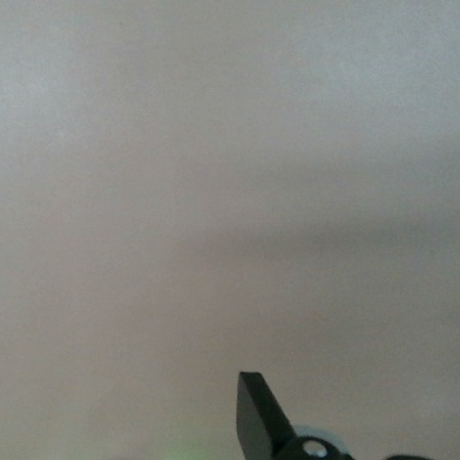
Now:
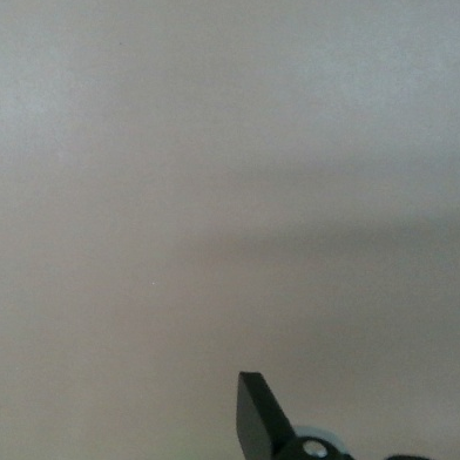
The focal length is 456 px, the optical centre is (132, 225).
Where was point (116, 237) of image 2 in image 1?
[117, 216]
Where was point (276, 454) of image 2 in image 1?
on the gripper
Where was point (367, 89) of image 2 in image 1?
[366, 68]
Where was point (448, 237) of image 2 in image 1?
[446, 215]
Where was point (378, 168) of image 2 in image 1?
[376, 146]
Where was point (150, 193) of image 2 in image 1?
[151, 172]
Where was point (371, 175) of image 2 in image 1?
[369, 153]
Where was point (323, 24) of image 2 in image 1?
[321, 2]
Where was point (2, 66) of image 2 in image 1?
[4, 46]
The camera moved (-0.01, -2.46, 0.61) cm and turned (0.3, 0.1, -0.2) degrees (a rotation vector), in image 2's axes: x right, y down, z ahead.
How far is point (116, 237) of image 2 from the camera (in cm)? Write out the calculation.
Match in image 1: (117, 216)
Lens distortion: small
Without the rotation = (117, 216) rotated by (-0.3, -0.1, 0.2) degrees = (116, 218)
Shift in y = 218 − 237 = -19 px
Pixels from centre = 218 − 225 = -7 px
Depth = (focal length × move down − pixels from centre × move ahead) / shift = (456 × (-2.46) − (-7) × 0.61) / (-19) = (-1121.76 − (-4.27)) / (-19) = -1117.49 / (-19) = 58.8 cm
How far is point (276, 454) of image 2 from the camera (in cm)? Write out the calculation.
Match in image 1: it moves with the camera, so can't triangulate
Depth by eye ≈ 11.2 cm
